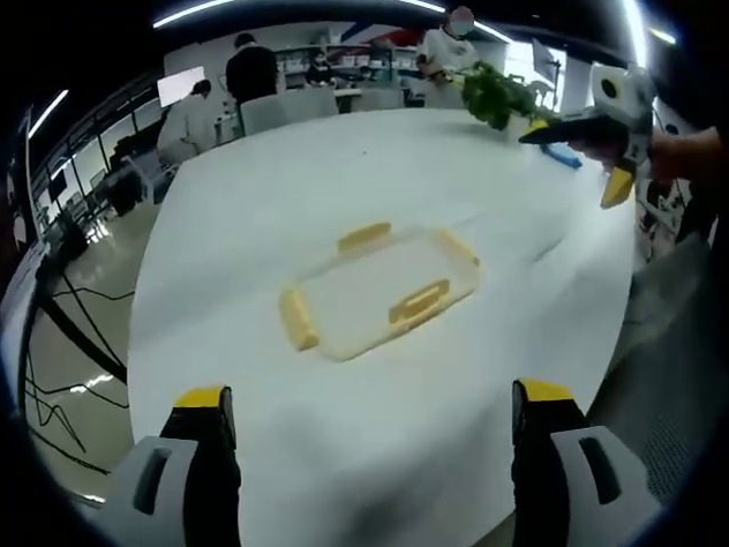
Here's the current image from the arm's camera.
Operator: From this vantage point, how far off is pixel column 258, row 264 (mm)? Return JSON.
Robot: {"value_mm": 268}
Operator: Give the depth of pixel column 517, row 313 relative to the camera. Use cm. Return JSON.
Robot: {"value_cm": 20.5}
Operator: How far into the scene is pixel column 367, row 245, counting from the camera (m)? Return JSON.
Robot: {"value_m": 0.281}
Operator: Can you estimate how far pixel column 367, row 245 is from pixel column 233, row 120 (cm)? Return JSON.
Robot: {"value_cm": 286.5}
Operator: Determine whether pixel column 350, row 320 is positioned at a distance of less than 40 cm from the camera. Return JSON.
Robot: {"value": true}
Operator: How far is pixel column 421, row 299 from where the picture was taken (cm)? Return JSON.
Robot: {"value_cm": 18.7}
